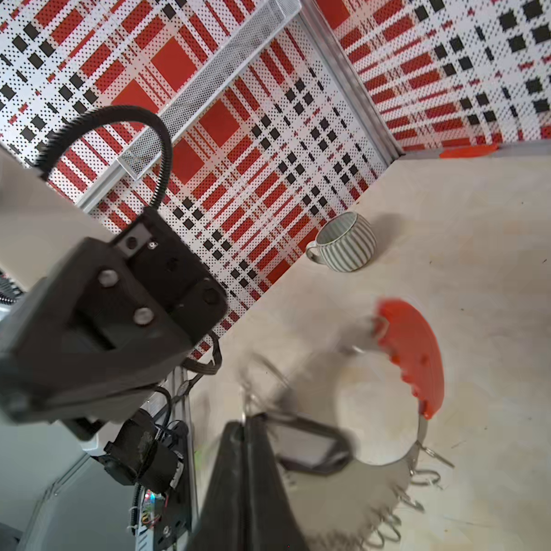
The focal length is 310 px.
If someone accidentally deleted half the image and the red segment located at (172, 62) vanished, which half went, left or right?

Left.

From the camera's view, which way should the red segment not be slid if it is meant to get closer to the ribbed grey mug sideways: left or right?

Left.

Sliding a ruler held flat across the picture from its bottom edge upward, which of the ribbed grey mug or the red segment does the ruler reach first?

The ribbed grey mug.

